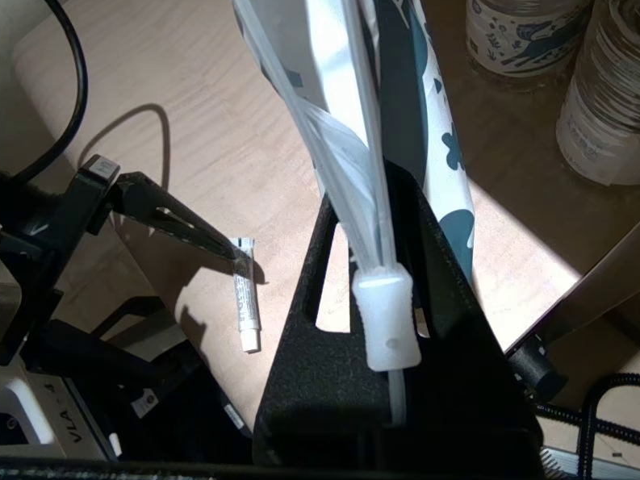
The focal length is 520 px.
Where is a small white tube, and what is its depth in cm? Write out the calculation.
Position in the image: (243, 265)
Opposite edges: (242, 237), (251, 351)
Span in pixels = sqrt((251 - 242)^2 + (351 - 237)^2) = 114 px
Actual span ≈ 7.4 cm
Distance = focal length * actual span / span in pixels = 520 * 7.4 / 114 = 33.8 cm
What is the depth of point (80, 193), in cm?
24.3
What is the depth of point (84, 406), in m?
0.456
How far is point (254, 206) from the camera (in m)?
0.358
